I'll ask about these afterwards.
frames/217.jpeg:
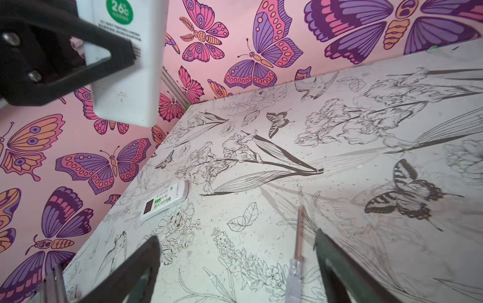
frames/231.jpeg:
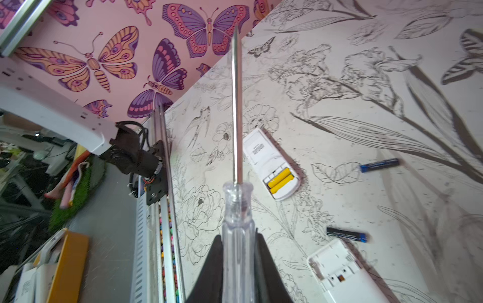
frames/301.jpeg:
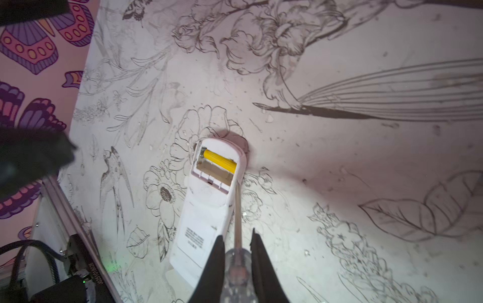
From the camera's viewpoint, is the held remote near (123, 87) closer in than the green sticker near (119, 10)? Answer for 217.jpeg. No
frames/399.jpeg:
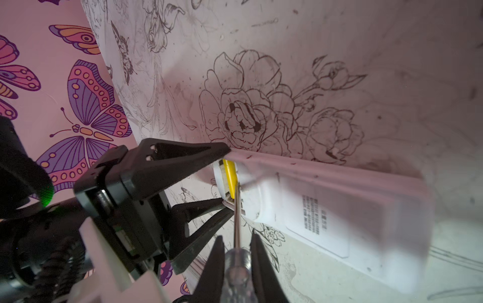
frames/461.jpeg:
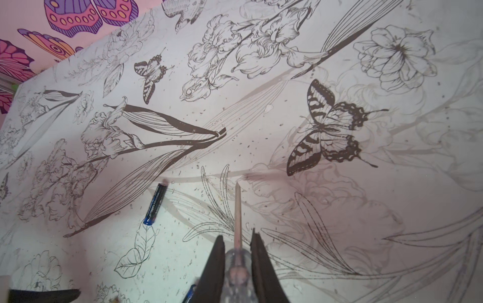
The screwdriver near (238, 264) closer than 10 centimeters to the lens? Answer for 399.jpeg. Yes
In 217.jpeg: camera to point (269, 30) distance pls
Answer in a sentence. Point (269, 30) lies at roughly 46.6 centimeters from the camera.
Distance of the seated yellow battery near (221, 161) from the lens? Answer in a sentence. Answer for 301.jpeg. The seated yellow battery near (221, 161) has a depth from the camera of 16.4 centimeters.
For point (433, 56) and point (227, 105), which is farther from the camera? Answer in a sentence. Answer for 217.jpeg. Of point (433, 56) and point (227, 105), the one with the larger depth is point (227, 105).
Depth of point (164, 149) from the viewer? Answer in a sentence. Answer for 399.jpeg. From the lens, point (164, 149) is about 15.8 centimeters away.
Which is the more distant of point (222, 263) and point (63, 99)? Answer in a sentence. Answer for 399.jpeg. Comparing point (63, 99) and point (222, 263), the more distant object is point (63, 99).
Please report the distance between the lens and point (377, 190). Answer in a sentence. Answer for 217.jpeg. The camera's distance to point (377, 190) comes out to 23.3 centimeters.
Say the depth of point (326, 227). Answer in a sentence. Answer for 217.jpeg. The camera is separated from point (326, 227) by 23.6 centimeters.
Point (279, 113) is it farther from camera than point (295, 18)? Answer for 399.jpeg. Yes
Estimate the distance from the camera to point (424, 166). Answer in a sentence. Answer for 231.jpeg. Relative to the camera, point (424, 166) sits at a depth of 20.9 centimeters.
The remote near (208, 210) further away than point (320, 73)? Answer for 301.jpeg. Yes
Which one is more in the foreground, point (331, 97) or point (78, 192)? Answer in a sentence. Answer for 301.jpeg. Of point (331, 97) and point (78, 192), the lower depth value goes to point (331, 97).
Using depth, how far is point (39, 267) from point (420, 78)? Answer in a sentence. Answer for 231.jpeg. The 3D distance between point (39, 267) and point (420, 78) comes to 86.1 centimeters.
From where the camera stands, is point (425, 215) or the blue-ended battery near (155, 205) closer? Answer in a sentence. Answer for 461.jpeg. Depth-wise, of point (425, 215) and the blue-ended battery near (155, 205), the nearer is point (425, 215).
